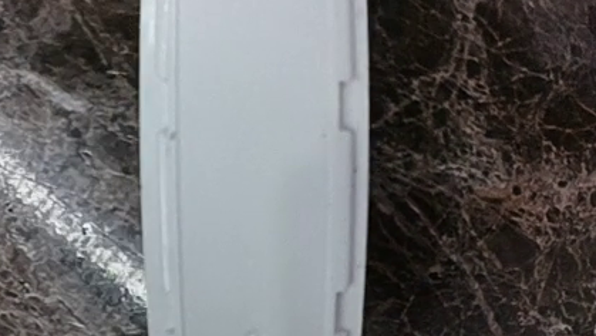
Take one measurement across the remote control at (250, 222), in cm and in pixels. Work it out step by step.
Real span ≈ 2.9 cm
Endpoints: (142, 222), (366, 222)
Span in the image = 366 − 142 = 224 px
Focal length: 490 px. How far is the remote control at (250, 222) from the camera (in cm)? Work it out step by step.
Depth = focal length × real span ÷ span in the image = 490 × 2.9 ÷ 224 = 6.3 cm
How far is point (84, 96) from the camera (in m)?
0.095
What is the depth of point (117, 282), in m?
0.105
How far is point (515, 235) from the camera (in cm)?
9.9
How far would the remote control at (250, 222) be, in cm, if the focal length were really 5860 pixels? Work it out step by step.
Depth = focal length × real span ÷ span in the image = 5860 × 2.9 ÷ 224 = 75.9 cm
